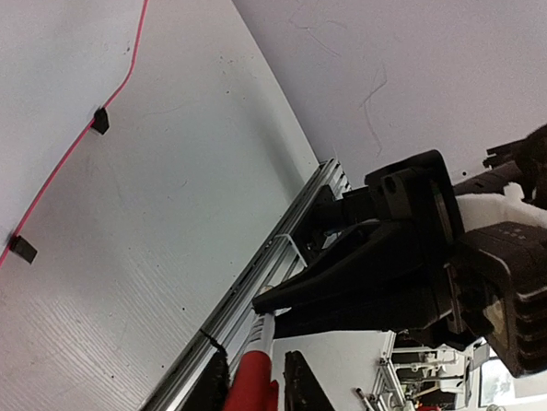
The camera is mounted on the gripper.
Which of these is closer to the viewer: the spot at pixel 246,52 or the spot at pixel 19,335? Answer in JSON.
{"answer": "spot at pixel 19,335"}
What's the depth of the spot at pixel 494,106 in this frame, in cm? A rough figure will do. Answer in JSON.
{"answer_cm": 52}
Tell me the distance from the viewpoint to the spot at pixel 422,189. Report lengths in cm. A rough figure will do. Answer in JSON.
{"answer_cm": 13}
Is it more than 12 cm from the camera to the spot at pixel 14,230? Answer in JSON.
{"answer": true}
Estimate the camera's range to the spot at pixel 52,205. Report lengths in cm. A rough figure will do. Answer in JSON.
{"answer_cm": 25}
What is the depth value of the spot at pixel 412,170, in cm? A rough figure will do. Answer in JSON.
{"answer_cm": 13}
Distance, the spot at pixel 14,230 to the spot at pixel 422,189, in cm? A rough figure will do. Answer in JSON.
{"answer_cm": 29}
